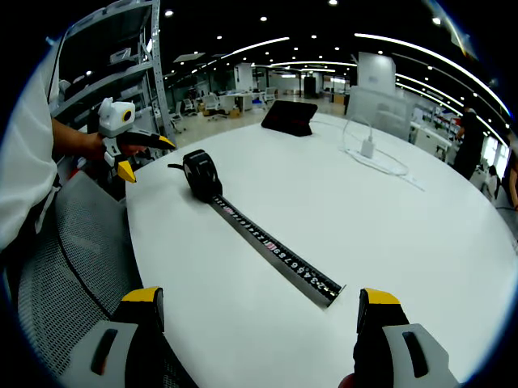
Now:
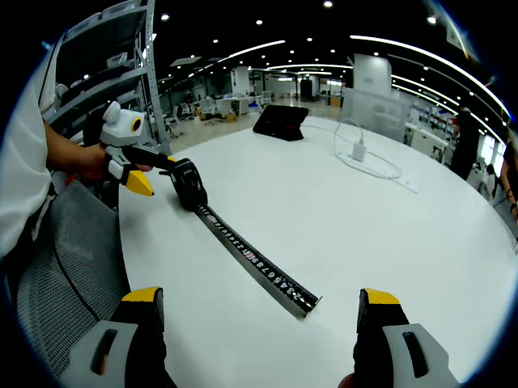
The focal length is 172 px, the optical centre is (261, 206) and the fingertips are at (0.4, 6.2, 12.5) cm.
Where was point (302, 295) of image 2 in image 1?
[326, 284]
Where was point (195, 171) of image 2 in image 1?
[211, 162]
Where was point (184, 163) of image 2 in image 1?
[200, 154]
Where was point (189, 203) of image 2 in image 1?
[204, 194]
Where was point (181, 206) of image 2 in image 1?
[194, 197]
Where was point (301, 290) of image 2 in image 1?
[325, 280]
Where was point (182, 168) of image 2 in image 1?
[197, 159]
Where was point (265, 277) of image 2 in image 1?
[289, 267]
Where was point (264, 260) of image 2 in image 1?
[286, 251]
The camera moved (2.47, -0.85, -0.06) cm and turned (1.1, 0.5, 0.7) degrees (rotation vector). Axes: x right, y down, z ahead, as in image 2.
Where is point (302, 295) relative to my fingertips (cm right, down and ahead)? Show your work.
Match in image 1: (326, 284)
Lens distortion: too large to triangulate
Depth ~ 16.1 cm
Right of the camera ~ 4.4 cm
Down from the camera ~ 9.4 cm
From the fingertips = (right, down, depth) - fingertips = (4.4, 9.4, 16.1) - (0.4, 6.2, 12.5) = (4.0, 3.2, 3.6) cm
If I closed now, would that point be between the fingertips? no
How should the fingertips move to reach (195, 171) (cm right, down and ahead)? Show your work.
Match in image 1: (211, 162)
Lens distortion: too large to triangulate
Depth ~ 28.0 cm
Right of the camera ~ -11.5 cm
Down from the camera ~ -6.0 cm
From the fingertips = (right, down, depth) - fingertips = (-11.5, -6.0, 28.0) - (0.4, 6.2, 12.5) = (-11.9, -12.2, 15.5) cm
If I closed now, would that point be between the fingertips? no
